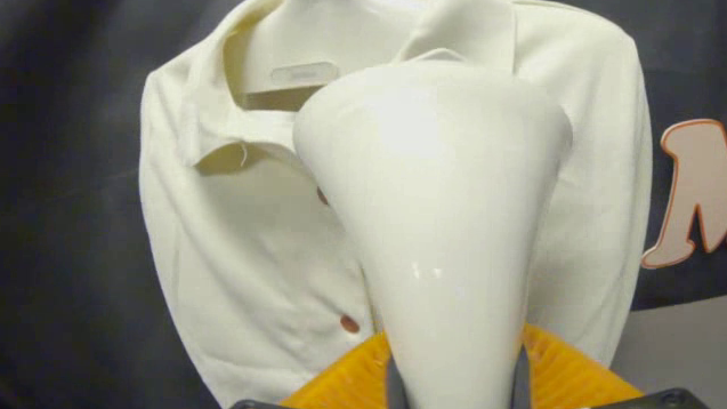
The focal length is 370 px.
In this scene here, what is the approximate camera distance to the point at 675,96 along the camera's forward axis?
15.08 inches

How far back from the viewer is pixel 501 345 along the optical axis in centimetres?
9.8

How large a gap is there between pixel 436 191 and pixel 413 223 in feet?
0.039

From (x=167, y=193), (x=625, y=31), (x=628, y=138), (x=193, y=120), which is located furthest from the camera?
(x=625, y=31)

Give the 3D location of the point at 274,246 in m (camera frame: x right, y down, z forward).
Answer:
(-0.061, 0.032, 0.241)

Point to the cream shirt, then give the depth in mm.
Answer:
(239,230), 248 mm

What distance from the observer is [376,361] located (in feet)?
0.384

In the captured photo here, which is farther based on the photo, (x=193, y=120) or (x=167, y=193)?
(x=167, y=193)

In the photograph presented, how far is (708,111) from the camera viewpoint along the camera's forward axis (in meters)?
0.366

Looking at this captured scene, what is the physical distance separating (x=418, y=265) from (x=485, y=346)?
35 millimetres

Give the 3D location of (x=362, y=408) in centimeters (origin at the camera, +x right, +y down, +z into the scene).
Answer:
(-0.5, 6.5, 8.8)

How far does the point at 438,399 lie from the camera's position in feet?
0.325

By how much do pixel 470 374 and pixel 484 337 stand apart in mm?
15

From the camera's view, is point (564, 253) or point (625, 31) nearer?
point (564, 253)

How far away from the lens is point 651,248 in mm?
484

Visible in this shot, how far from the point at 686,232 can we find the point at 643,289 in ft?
0.486

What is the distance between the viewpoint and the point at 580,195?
17.2 centimetres

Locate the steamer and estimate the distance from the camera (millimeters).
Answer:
(438,195), 98 millimeters

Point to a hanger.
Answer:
(345,16)

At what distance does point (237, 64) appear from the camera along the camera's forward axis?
0.756 feet
